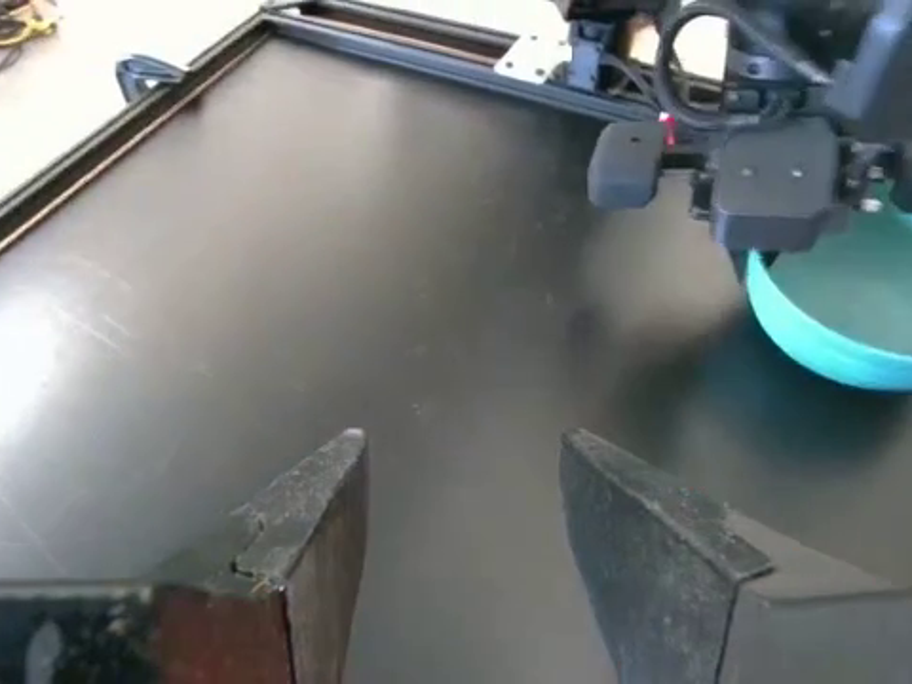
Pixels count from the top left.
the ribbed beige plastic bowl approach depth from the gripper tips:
Not in frame.
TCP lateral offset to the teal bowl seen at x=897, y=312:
Right: 11.8 inches.
